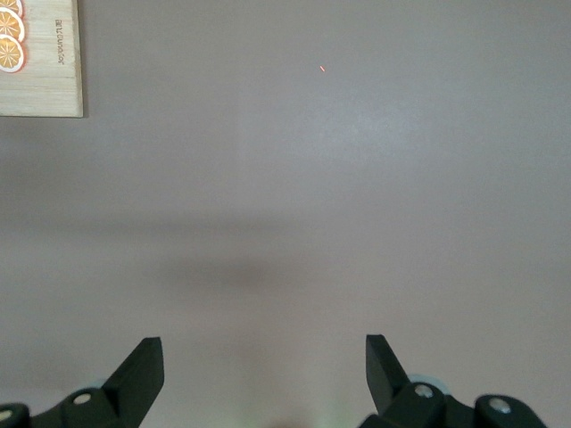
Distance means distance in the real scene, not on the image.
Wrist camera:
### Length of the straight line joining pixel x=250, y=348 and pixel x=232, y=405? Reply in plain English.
About 13cm apart.

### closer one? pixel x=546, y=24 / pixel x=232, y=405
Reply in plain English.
Closer: pixel x=546, y=24

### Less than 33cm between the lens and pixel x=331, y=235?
no

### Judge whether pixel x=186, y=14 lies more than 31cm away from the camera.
yes

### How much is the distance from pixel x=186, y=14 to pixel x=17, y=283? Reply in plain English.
Around 59cm, point to point.

